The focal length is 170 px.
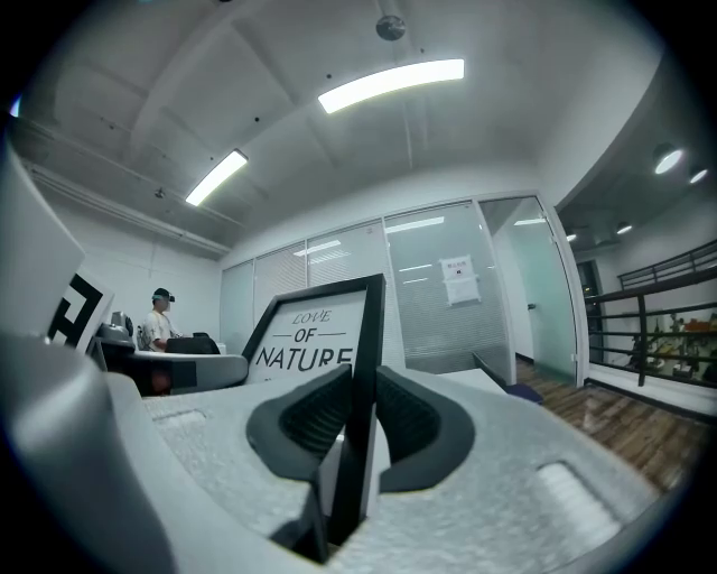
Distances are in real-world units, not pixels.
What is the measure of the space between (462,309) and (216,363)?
1.77m

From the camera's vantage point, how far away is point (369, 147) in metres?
2.07

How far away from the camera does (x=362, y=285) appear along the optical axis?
0.15 metres

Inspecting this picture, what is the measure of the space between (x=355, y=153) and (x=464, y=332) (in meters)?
2.73

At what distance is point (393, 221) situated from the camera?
6.079 ft

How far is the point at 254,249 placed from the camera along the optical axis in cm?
252.8

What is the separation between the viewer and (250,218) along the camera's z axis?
2.74m

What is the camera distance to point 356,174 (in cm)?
212.8

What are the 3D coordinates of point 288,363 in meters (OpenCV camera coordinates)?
(-0.065, 0.071, 0.136)

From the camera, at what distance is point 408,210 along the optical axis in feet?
5.89

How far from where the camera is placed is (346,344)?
0.13 m

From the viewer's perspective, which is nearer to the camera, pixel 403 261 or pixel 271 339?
pixel 271 339

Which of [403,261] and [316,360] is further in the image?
[403,261]

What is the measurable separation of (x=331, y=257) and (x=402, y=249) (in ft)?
2.81

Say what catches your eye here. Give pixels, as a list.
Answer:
- person [160,320]

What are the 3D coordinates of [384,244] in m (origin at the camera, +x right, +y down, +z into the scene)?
(0.263, -0.444, 1.838)

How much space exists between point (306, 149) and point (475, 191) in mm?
2350

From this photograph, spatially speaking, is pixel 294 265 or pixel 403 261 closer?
pixel 403 261
